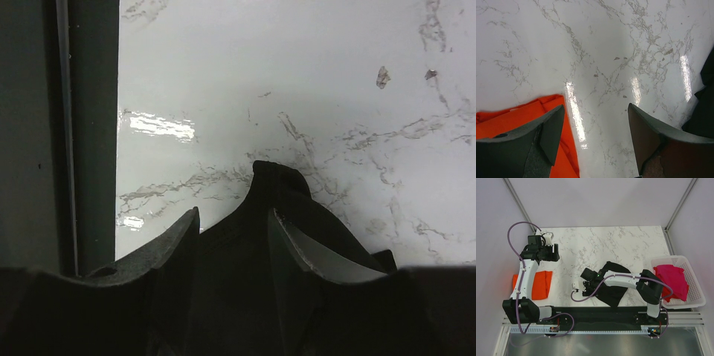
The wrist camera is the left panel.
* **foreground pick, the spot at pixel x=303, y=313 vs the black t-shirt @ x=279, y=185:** The spot at pixel x=303, y=313.
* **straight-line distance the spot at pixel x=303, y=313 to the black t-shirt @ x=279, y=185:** 9.0 centimetres.
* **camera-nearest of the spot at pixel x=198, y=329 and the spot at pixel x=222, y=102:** The spot at pixel x=222, y=102.
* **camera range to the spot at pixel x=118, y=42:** 14.8 centimetres.
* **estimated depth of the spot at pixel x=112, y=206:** 18.6 centimetres.
